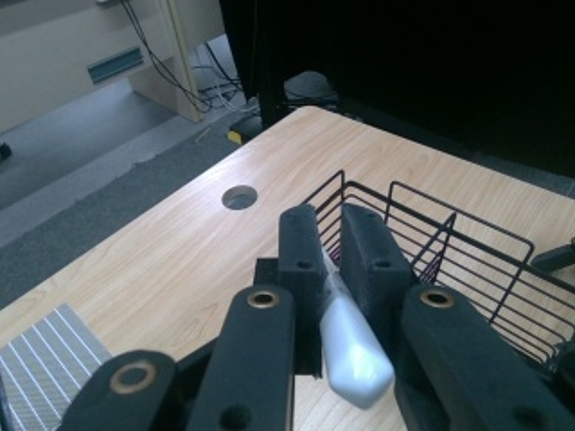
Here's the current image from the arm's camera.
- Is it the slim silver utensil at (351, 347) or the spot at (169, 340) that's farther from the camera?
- The spot at (169, 340).
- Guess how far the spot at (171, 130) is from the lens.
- Depth: 180.2 cm.
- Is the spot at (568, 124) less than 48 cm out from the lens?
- no
